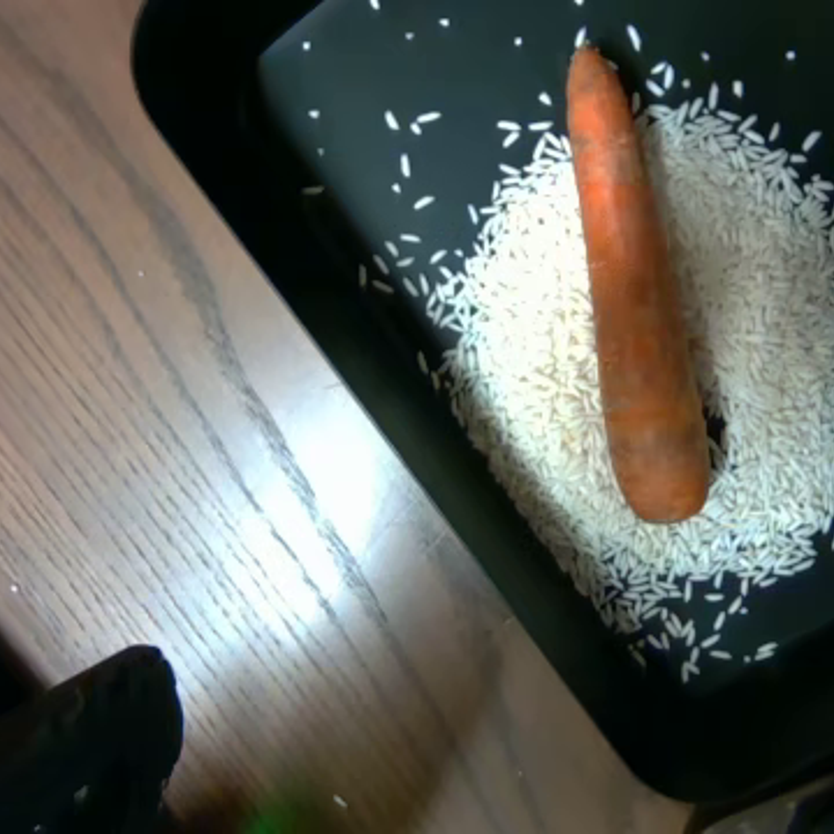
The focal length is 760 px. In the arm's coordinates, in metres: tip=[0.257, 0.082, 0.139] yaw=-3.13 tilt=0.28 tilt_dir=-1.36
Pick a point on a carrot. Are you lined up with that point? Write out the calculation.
Carrot: pixel (649, 394)
Where the gripper would land: (547, 440)
Gap right in the image ≈ 0.028 m
Gap up in the image ≈ 0.020 m
Image right, in the arm's axes = (cos(yaw), sin(yaw)) = (cos(-3.13), sin(-3.13)) = (-1.000, -0.012)
Image up, in the arm's axes = (-sin(yaw), cos(yaw)) = (0.012, -1.000)
Move = gap right × image right + gap up × image up = 0.028 × (-1.000, -0.012) + 0.020 × (0.012, -1.000) = (-0.028, -0.020) m
New position = tip + move = (0.257, 0.082) + (-0.028, -0.020) = (0.229, 0.062) m
Distance to move = √((-0.028)² + (-0.020)²) = 0.034 m
Lined up (within 0.02 m)? 0.034 ≥ 0.02, so no
